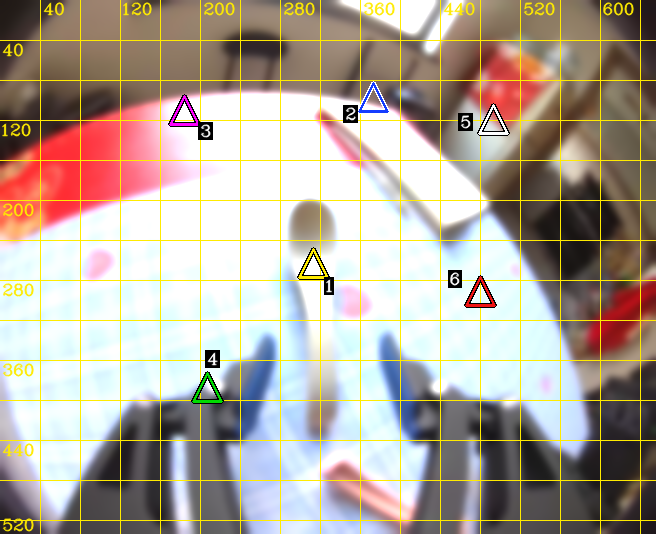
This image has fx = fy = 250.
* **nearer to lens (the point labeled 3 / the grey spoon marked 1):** grey spoon marked 1
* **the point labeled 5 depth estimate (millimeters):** 1054
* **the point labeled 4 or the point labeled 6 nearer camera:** point labeled 4
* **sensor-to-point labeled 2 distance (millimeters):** 1139
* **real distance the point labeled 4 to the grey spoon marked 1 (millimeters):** 104
